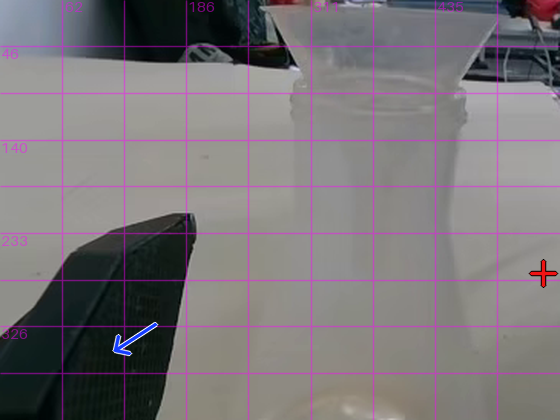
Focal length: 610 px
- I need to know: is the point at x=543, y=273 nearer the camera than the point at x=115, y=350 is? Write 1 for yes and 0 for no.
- 0
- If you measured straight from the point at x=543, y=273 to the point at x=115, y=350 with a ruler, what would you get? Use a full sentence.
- The 3D distance between the point at x=543, y=273 and the point at x=115, y=350 comes to 32.1 cm.
